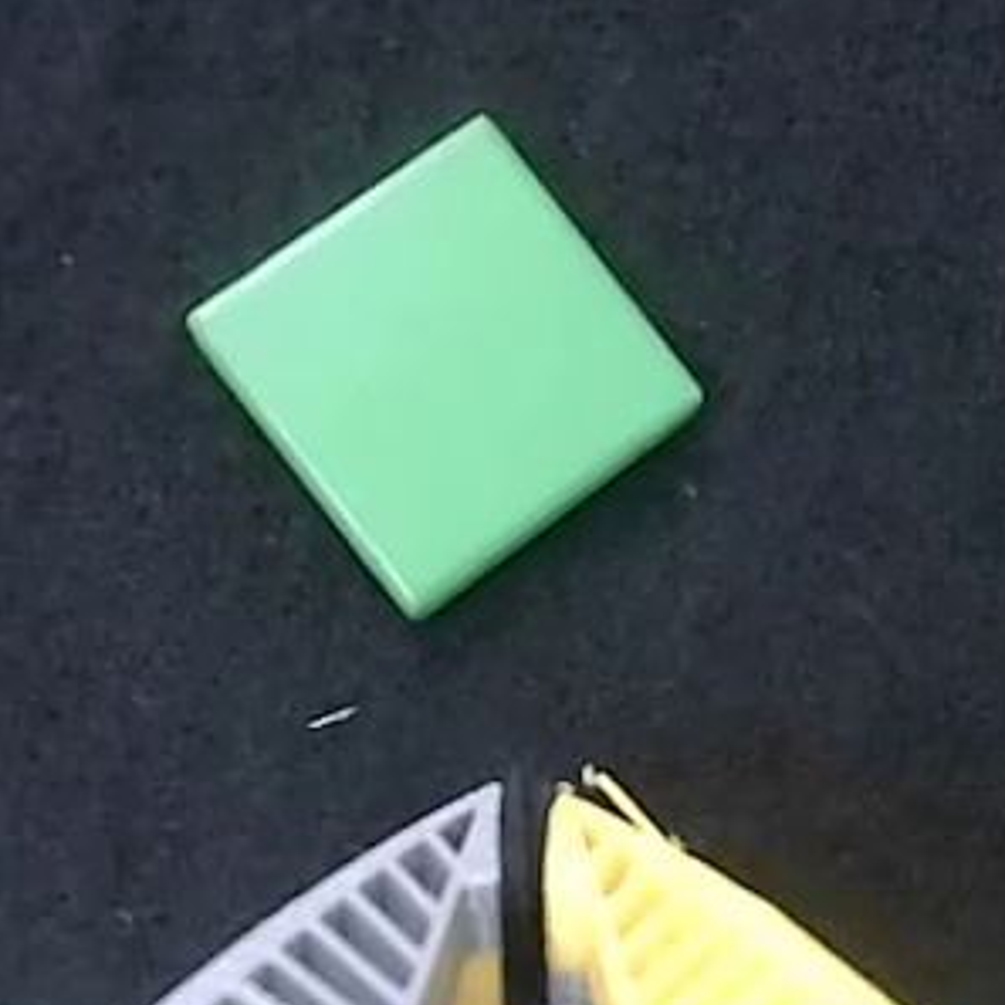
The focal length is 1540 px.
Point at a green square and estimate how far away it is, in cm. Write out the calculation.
Location: (448, 360)
Endpoints: (332, 215), (563, 515)
Size in pixels = sqrt((563 - 332)^2 + (515 - 215)^2) = 379 px
Actual size: about 3.5 cm
Depth = focal length * actual size / size in pixels = 1540 * 3.5 / 379 = 14.2 cm
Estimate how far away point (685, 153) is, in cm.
15.6
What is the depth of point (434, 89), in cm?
15.4
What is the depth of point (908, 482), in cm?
15.5
